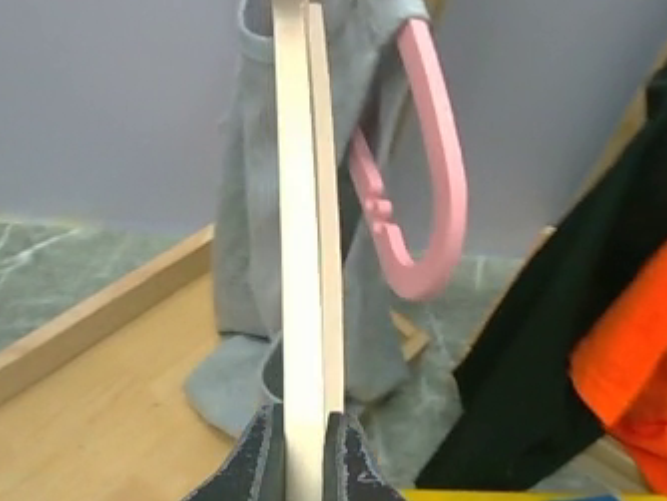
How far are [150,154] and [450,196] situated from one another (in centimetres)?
52.2

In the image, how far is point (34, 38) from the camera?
67.5 cm

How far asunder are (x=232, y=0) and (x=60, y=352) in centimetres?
33.1

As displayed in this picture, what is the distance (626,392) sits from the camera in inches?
18.82

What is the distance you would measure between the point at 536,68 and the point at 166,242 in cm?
40.4

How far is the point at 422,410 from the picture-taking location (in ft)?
2.444

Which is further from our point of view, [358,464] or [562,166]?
[562,166]

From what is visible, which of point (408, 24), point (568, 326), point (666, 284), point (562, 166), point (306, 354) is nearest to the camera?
point (306, 354)

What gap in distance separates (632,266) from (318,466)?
0.420 m

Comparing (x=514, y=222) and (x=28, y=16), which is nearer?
(x=28, y=16)

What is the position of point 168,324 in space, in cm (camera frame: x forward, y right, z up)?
(74.5, -15.7, -7.1)

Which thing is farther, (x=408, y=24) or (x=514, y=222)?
(x=514, y=222)

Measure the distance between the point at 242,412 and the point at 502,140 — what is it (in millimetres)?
376

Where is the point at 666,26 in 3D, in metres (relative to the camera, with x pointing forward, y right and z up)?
(0.719, 0.299, 0.200)

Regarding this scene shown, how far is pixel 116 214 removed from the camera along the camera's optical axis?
820 mm

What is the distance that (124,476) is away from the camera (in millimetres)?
631

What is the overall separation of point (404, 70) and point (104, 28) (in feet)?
1.352

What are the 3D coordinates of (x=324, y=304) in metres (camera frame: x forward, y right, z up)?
(0.139, -0.002, -0.010)

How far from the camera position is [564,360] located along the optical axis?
534mm

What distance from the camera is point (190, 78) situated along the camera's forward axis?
0.715 m

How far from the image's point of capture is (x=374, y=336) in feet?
1.887

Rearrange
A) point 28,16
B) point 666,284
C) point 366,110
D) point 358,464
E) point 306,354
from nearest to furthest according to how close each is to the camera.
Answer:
point 358,464
point 306,354
point 366,110
point 666,284
point 28,16

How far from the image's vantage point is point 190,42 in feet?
2.261
